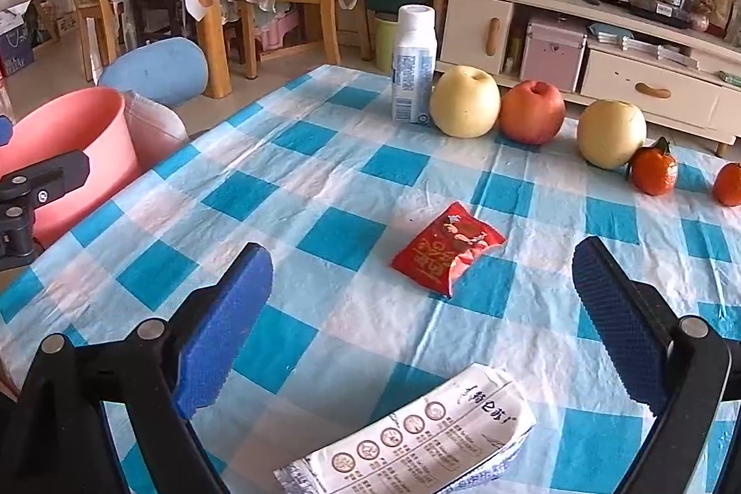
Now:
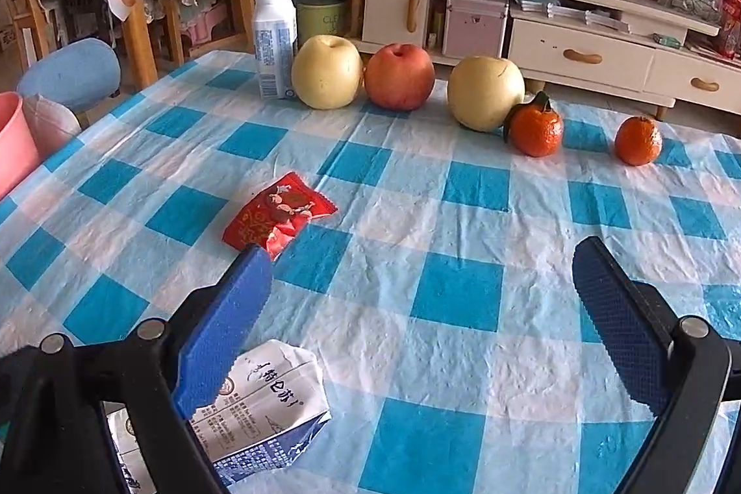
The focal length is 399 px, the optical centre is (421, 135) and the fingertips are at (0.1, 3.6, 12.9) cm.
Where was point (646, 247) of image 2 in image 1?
out of view
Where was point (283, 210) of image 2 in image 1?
[461, 240]
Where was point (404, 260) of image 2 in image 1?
[565, 287]
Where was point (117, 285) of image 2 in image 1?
[275, 311]
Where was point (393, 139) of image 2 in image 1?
[532, 172]
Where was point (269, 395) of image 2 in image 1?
[481, 415]
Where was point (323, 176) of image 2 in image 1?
[477, 205]
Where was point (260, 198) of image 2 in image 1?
[435, 227]
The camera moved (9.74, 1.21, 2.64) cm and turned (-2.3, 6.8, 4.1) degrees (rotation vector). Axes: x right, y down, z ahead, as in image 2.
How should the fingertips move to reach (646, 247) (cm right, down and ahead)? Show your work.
Same point in image 1: out of view, so can't triangulate
Depth by eye ≈ 28.3 cm
Right of the camera ≈ 18.7 cm
Down from the camera ≈ 9.3 cm
Offset = (right, down, depth) - fingertips = (18.7, 9.3, 28.3) - (0.1, 3.6, 12.9) = (18.6, 5.7, 15.4) cm
Between the fingers? no
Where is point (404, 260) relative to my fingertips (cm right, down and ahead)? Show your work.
Same point in image 1: (565, 287)
Lens distortion: too large to triangulate
Depth by eye ≈ 26.9 cm
Right of the camera ≈ -1.1 cm
Down from the camera ≈ 8.7 cm
Offset = (right, down, depth) - fingertips = (-1.1, 8.7, 26.9) - (0.1, 3.6, 12.9) = (-1.2, 5.1, 14.0) cm
Between the fingers? no
